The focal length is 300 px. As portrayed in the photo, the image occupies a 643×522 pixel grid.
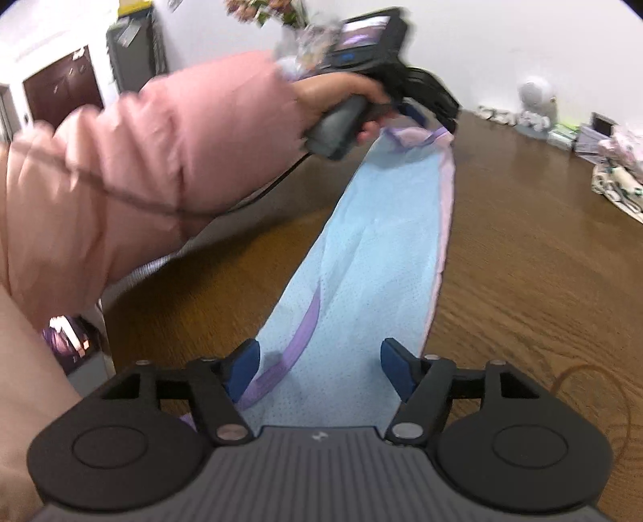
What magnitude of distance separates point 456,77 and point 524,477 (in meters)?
0.802

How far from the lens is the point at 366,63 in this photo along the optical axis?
23.9cm

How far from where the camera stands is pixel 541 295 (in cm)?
19.1

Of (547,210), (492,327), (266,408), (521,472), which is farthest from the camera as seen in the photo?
(547,210)

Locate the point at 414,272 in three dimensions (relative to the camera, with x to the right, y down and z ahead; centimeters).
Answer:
(6.8, 0.1, 21.5)

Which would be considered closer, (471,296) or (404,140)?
(471,296)

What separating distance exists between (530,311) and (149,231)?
0.294m

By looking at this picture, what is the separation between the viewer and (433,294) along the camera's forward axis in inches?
7.96

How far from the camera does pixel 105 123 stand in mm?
158

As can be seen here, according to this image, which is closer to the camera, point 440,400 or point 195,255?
point 440,400

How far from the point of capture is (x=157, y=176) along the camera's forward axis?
0.606 ft

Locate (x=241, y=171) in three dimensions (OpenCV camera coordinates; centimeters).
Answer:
(-6.6, -8.1, 22.9)

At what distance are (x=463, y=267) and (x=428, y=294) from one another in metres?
0.053

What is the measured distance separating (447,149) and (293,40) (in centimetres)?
93.2

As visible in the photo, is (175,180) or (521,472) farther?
(175,180)

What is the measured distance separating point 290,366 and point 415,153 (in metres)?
0.339

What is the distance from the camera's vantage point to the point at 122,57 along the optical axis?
1.820 metres

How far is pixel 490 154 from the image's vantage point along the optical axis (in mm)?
389

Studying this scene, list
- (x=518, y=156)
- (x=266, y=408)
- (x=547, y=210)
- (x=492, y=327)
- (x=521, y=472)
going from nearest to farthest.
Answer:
(x=521, y=472) → (x=266, y=408) → (x=492, y=327) → (x=547, y=210) → (x=518, y=156)

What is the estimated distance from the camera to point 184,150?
18.8 centimetres

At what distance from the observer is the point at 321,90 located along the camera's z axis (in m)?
0.244

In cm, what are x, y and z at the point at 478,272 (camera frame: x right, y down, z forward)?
(12.6, 0.1, 22.0)

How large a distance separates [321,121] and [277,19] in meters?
0.815
